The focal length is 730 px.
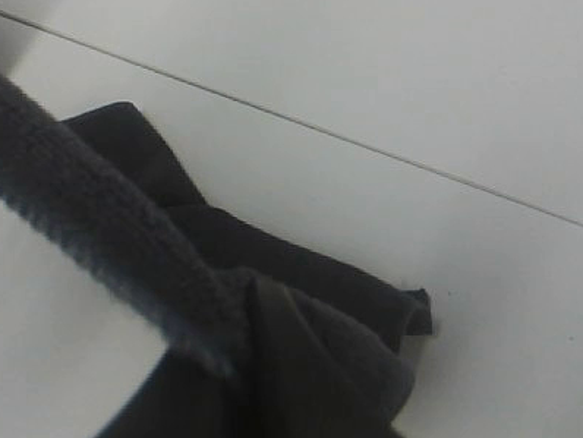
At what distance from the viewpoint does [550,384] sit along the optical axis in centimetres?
54.7

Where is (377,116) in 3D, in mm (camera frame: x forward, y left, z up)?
(624, -73, 87)

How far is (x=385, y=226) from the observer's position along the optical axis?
0.59 m

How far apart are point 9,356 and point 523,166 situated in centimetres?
42.9

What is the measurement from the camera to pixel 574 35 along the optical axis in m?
0.65

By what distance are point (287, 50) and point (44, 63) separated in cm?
22.9

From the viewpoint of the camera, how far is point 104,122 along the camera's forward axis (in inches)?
24.48

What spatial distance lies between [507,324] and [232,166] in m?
0.25

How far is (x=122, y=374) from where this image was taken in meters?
0.56

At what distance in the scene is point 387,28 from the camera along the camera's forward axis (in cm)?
65.8

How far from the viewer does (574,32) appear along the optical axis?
0.65 meters

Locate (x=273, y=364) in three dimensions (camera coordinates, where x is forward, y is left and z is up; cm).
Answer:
(9.2, 0.2, -1.8)

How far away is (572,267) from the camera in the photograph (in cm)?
57.8

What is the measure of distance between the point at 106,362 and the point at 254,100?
250mm

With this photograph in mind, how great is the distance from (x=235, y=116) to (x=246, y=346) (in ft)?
1.80

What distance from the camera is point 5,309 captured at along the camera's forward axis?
0.58m

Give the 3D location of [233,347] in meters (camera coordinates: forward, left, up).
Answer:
(0.098, 0.008, -0.017)

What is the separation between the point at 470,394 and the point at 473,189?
0.16 meters
